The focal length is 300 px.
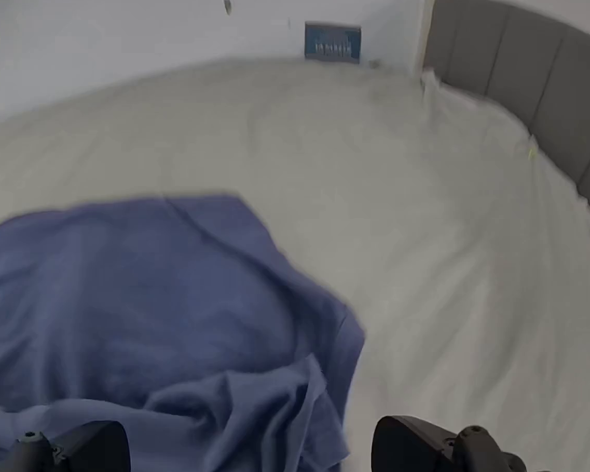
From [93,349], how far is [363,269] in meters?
0.205

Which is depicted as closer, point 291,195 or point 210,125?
point 291,195

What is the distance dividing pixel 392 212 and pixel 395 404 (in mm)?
174

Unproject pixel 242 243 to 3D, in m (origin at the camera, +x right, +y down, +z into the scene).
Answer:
(-0.038, 0.005, 0.213)

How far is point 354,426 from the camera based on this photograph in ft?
0.494

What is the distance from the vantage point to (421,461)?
0.078 metres

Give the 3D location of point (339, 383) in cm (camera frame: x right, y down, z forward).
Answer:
(2.9, 8.6, 15.9)

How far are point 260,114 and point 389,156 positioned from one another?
0.639 ft

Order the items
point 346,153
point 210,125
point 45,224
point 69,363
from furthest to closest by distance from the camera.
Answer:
point 210,125, point 346,153, point 45,224, point 69,363

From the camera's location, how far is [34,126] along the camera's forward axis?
465 millimetres

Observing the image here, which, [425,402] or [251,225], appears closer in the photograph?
[425,402]

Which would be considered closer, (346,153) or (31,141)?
(346,153)

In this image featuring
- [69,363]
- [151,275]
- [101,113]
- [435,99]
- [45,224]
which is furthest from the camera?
[435,99]

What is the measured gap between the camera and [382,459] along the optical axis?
0.101 metres

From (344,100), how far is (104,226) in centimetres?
42.7

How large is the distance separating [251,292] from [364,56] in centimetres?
94.9

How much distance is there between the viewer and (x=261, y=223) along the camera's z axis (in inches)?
9.16

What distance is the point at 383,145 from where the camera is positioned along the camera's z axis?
1.213 ft

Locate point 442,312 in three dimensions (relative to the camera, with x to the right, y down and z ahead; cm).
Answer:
(11.5, 5.4, 20.6)

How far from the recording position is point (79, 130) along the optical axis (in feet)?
1.334

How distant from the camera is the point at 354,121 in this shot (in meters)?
0.418

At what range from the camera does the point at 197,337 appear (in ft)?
0.560

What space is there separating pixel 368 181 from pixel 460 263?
126 mm
